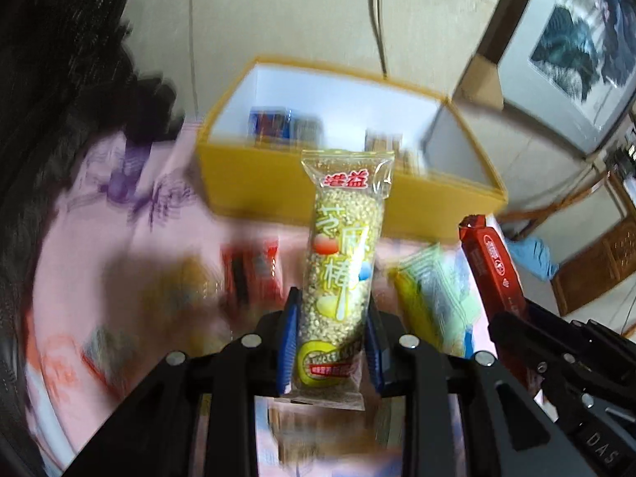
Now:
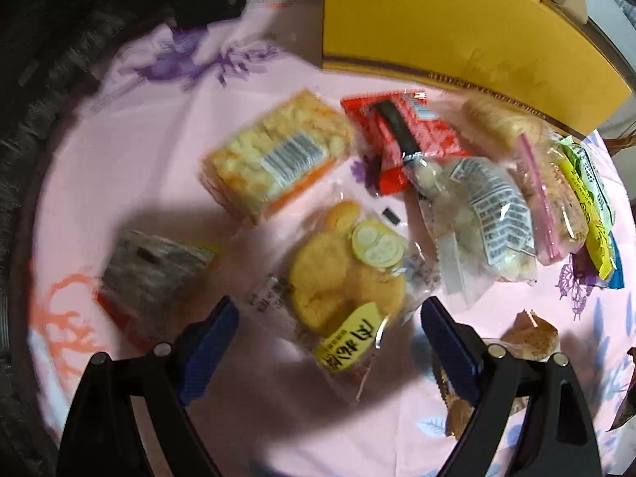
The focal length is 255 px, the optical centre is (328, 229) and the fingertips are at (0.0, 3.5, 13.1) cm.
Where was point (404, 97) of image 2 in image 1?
[252, 254]
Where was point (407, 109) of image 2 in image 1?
[250, 267]
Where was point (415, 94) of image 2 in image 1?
[269, 244]
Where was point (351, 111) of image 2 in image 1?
[222, 259]
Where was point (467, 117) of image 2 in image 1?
[294, 267]
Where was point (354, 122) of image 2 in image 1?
[224, 268]
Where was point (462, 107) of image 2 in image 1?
[295, 257]
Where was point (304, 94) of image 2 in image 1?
[188, 261]
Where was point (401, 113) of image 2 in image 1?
[245, 269]
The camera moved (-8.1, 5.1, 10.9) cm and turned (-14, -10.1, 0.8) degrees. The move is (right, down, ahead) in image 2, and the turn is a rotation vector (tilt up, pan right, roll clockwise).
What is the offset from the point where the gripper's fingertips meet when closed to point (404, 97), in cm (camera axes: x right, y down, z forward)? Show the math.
Match in image 1: (252, 254)
Lens distortion: too large to triangulate
Estimated depth ≈ 14.7 cm
Right of the camera ≈ 5.0 cm
Down from the camera ≈ -8.7 cm
From the fingertips = (right, down, depth) − fingertips = (5.0, -8.7, 14.7) − (0.0, 3.5, 13.1) = (5.0, -12.2, 1.6) cm
Between the fingers? no
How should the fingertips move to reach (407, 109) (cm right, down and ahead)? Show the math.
Match in image 1: (250, 267)
Lens distortion: too large to triangulate
Estimated depth ≈ 14.0 cm
Right of the camera ≈ 4.9 cm
Down from the camera ≈ -7.4 cm
From the fingertips = (right, down, depth) − fingertips = (4.9, -7.4, 14.0) − (0.0, 3.5, 13.1) = (4.9, -10.9, 0.9) cm
Between the fingers? no
